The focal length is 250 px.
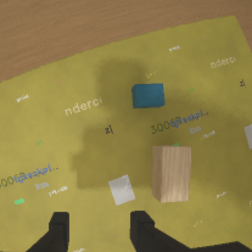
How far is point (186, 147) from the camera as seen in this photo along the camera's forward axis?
0.232 metres

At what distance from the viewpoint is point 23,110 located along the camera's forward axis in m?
0.242

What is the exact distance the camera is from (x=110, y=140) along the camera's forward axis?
25.5 centimetres

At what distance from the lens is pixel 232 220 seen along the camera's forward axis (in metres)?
0.276

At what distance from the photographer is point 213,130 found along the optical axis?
27.6 centimetres

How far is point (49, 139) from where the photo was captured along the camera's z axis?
0.245 metres

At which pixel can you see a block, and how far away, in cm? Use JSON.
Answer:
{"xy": [171, 173], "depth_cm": 22.9}

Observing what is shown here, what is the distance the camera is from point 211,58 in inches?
11.06

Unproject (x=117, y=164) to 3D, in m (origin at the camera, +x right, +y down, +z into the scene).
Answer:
(-0.009, 0.040, 0.255)

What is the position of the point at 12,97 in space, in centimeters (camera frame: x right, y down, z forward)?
(-11.7, -3.1, 24.1)

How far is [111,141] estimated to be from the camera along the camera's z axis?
0.838 ft
